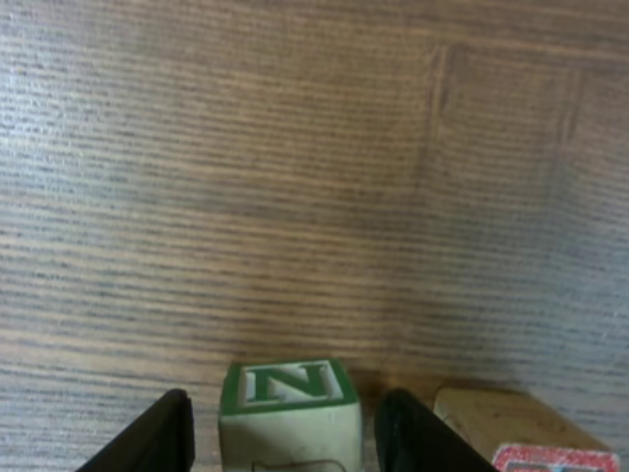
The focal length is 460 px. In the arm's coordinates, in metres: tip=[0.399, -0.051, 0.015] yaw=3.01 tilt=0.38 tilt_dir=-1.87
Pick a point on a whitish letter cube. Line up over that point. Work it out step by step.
Whitish letter cube: at (288, 411)
Spot straight below the gripper: (288, 412)
Offset right in the picture ≈ 0.000 m
Offset up in the picture ≈ 0.002 m
Picture right, in the arm's axes = (cos(yaw), sin(yaw)) = (cos(3.01), sin(3.01)) = (-0.991, 0.131)
Picture up, in the arm's axes = (-sin(yaw), cos(yaw)) = (-0.131, -0.991)
Move = offset right × picture right + offset up × picture up = 0.000 × (-0.991, 0.131) + 0.002 × (-0.131, -0.991) = (0.000, -0.002) m
New position = tip + move = (0.399, -0.051) + (0.000, -0.002) = (0.399, -0.053) m
Length of the move = √(0.000² + (-0.002)²) = 0.002 m
Lined up before the move (within 0.02 m)? 0.002 < 0.02, so yes
